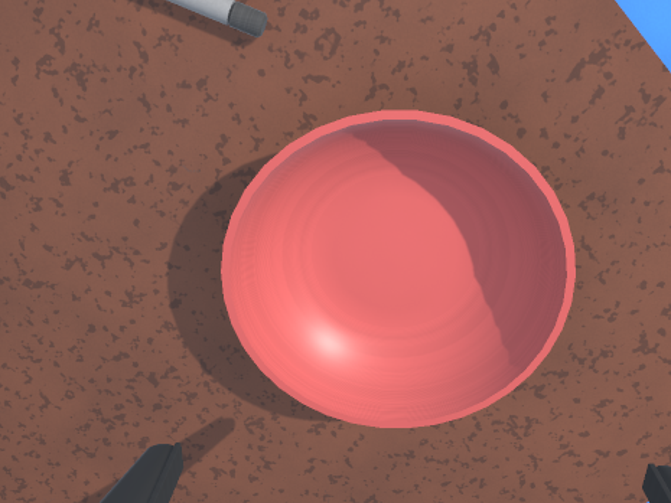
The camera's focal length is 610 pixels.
- What is the depth value of point (256, 126)?
- Roughly 0.231 meters.
- Please tell me the depth of the bowl at (398, 268) as seen from the camera.
- Roughly 0.245 meters.
- Point (295, 477) — depth?
- Roughly 0.298 meters.
- What is the direct line distance between the bowl at (398, 268) and point (546, 104)?
- Roughly 0.083 meters.
- So how far away from us is point (160, 116) in this picture?
- Roughly 0.232 meters.
- Does point (546, 104) fall at a range of less than 0.1 meters from the camera? Yes or no?
- No.
- Estimate the camera's range to point (661, 310).
- Roughly 0.249 meters.
